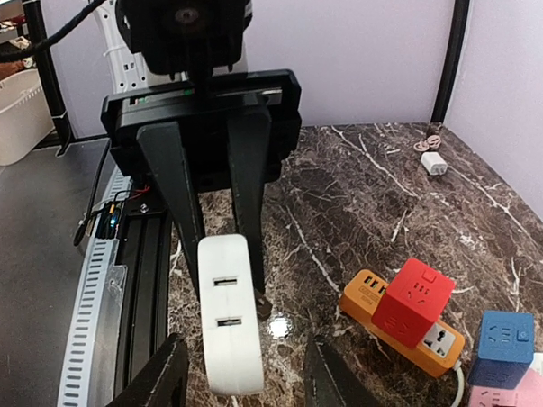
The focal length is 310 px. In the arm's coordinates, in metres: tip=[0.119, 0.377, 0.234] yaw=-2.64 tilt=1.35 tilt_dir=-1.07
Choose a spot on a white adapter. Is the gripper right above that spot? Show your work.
White adapter: pixel (231, 344)
Spot straight below the gripper: (247, 348)
Offset right in the image ≈ -0.005 m
Offset up in the image ≈ -0.005 m
Image right, in the arm's axes = (cos(yaw), sin(yaw)) = (cos(-2.64), sin(-2.64)) = (-0.877, -0.481)
Image up, in the arm's axes = (-sin(yaw), cos(yaw)) = (0.481, -0.877)
Move = offset right × image right + offset up × image up = -0.005 × (-0.877, -0.481) + (-0.005) × (0.481, -0.877) = (0.002, 0.007) m
Target = tip + move = (0.119, 0.377) + (0.002, 0.007) = (0.121, 0.384) m
Distance to move = √(0.002² + 0.007²) = 0.007 m
Lined up (within 0.02 m)? 0.007 < 0.02, so yes
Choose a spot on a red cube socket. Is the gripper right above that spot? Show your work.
Red cube socket: pixel (413, 301)
Spot straight below the gripper: (247, 348)
Offset right in the image ≈ 0.151 m
Offset up in the image ≈ 0.087 m
Image right, in the arm's axes = (cos(yaw), sin(yaw)) = (cos(-2.64), sin(-2.64)) = (-0.877, -0.481)
Image up, in the arm's axes = (-sin(yaw), cos(yaw)) = (0.481, -0.877)
Move = offset right × image right + offset up × image up = 0.151 × (-0.877, -0.481) + 0.087 × (0.481, -0.877) = (-0.091, -0.149) m
Target = tip + move = (0.119, 0.377) + (-0.091, -0.149) = (0.028, 0.228) m
Distance to move = √((-0.091)² + (-0.149)²) = 0.175 m
Lined up (within 0.02 m)? 0.175 ≥ 0.02, so no
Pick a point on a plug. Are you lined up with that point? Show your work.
Plug: pixel (436, 357)
Spot straight below the gripper: (247, 348)
Offset right in the image ≈ 0.196 m
Offset up in the image ≈ 0.048 m (measured parallel to the ground, though from here the point appears below the landing spot)
Image right, in the arm's axes = (cos(yaw), sin(yaw)) = (cos(-2.64), sin(-2.64)) = (-0.877, -0.481)
Image up, in the arm's axes = (-sin(yaw), cos(yaw)) = (0.481, -0.877)
Move = offset right × image right + offset up × image up = 0.196 × (-0.877, -0.481) + 0.048 × (0.481, -0.877) = (-0.149, -0.136) m
Target = tip + move = (0.119, 0.377) + (-0.149, -0.136) = (-0.030, 0.241) m
Distance to move = √((-0.149)² + (-0.136)²) = 0.202 m
Lined up (within 0.02 m)? 0.202 ≥ 0.02, so no
